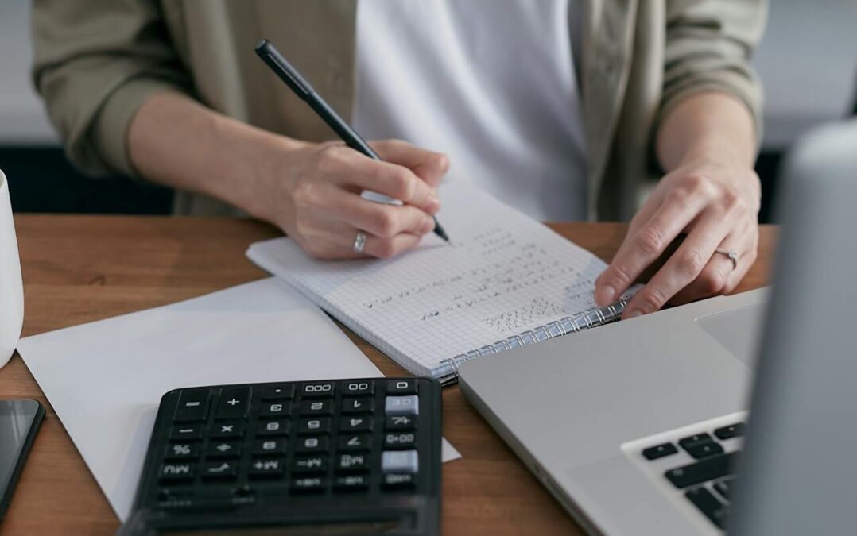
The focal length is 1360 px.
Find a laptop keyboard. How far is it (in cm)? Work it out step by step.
Position in the image: (703, 470)
Edges: (692, 435), (722, 527)
Span in the image = sqrt((722 - 692)**2 + (527 - 435)**2) = 97 px
True span ~ 4.3 cm
Distance from the camera = focal length * true span / span in the image = 1360 * 4.3 / 97 = 60.3 cm
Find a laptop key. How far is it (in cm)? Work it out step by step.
Position in the image: (702, 470)
Edges: (668, 480), (734, 460)
Span in the image = sqrt((734 - 668)**2 + (480 - 460)**2) = 69 px
True span ~ 3.0 cm
Distance from the camera = focal length * true span / span in the image = 1360 * 3.0 / 69 = 59.1 cm
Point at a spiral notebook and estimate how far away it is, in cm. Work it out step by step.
Position in the image: (456, 286)
Edges: (250, 259), (627, 296)
Span in the image = sqrt((627 - 250)**2 + (296 - 259)**2) = 379 px
True span ~ 21.9 cm
Distance from the camera = focal length * true span / span in the image = 1360 * 21.9 / 379 = 78.6 cm
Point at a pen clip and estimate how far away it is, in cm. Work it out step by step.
Position in the image: (283, 68)
Edges: (259, 41), (308, 96)
Span in the image = sqrt((308 - 259)**2 + (96 - 41)**2) = 74 px
True span ~ 4.4 cm
Distance from the camera = focal length * true span / span in the image = 1360 * 4.4 / 74 = 80.9 cm
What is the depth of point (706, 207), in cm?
79.2
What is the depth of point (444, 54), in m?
1.064
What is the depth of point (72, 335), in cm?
74.8
